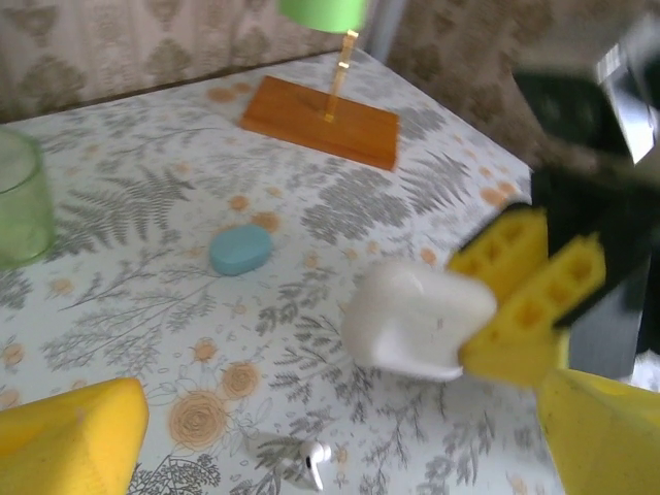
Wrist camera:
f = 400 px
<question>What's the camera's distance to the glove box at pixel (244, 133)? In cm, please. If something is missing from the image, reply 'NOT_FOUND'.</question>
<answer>NOT_FOUND</answer>
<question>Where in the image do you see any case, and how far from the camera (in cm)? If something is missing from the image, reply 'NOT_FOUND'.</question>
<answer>(418, 315), 14.1 cm</answer>
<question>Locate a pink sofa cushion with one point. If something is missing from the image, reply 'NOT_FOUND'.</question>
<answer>NOT_FOUND</answer>
